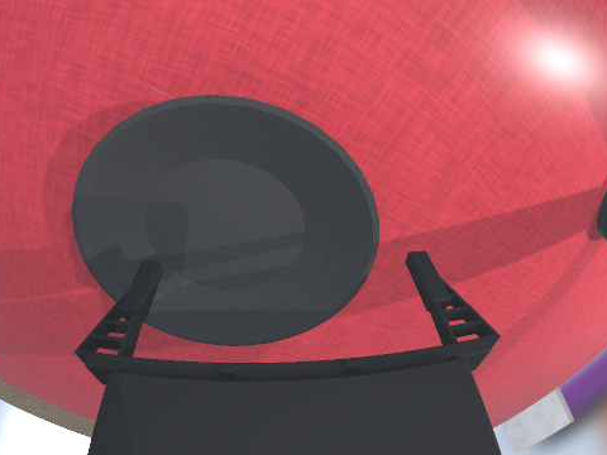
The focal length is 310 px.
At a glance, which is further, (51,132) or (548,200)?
(548,200)

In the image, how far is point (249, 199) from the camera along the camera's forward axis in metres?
0.139

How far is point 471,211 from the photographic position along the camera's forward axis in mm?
163

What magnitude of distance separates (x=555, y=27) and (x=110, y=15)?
8.22 inches

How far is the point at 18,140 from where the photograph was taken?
10.5 centimetres

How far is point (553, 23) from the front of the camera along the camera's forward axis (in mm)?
97

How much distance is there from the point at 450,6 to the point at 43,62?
179 millimetres

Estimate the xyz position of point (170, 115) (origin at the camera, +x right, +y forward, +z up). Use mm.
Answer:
(-46, 96, 39)

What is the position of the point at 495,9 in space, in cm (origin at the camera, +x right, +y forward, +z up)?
(8.8, 9.6, 9.8)

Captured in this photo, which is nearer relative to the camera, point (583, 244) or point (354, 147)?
point (354, 147)

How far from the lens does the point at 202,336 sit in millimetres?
172

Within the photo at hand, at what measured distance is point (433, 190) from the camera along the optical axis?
0.497ft

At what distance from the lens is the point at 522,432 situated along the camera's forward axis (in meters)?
0.914

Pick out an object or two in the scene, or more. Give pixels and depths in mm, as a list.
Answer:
- plate (226, 219): 145 mm

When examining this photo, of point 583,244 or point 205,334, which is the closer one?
point 205,334

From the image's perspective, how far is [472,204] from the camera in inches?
6.28

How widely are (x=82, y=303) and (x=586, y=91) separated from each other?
36.4 cm

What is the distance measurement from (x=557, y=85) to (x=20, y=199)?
12.19 inches
